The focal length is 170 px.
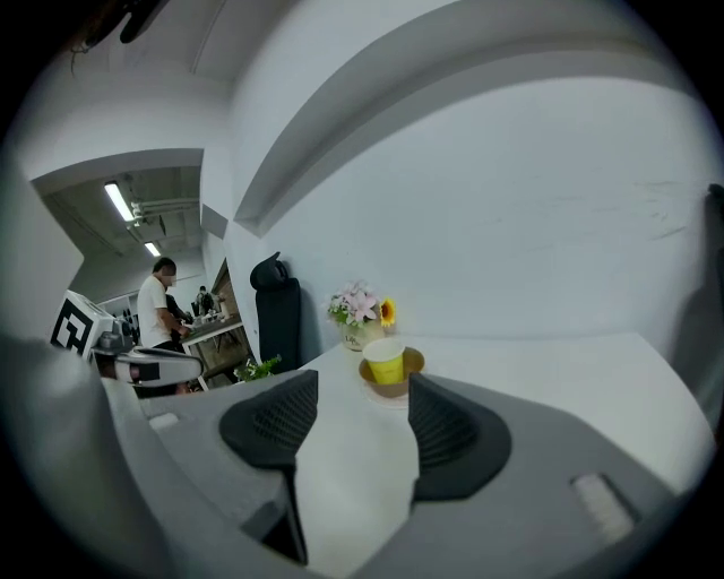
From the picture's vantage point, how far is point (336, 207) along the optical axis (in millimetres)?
537

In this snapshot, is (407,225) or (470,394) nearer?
(470,394)

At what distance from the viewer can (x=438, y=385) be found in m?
0.069

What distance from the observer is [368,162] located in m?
0.422

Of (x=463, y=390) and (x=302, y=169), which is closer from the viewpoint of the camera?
(x=463, y=390)

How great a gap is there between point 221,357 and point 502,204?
12.812ft

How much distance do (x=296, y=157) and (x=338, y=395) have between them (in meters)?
0.788

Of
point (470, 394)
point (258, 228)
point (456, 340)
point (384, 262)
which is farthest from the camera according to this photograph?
point (258, 228)

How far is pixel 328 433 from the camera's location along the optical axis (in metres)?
0.211

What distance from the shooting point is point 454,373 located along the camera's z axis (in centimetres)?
27.5

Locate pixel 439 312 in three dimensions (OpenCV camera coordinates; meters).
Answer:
(0.193, 0.061, 0.414)

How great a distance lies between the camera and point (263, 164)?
1.688 ft

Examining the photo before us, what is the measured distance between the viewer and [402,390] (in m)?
0.249

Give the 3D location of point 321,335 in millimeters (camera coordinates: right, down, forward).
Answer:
(-200, 221, 782)

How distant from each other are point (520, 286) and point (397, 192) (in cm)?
36.1

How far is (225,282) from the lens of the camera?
2.232m

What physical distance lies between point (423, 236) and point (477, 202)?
0.144 metres

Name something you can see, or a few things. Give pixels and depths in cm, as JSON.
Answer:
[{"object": "desk", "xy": [215, 330], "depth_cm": 141.4}]
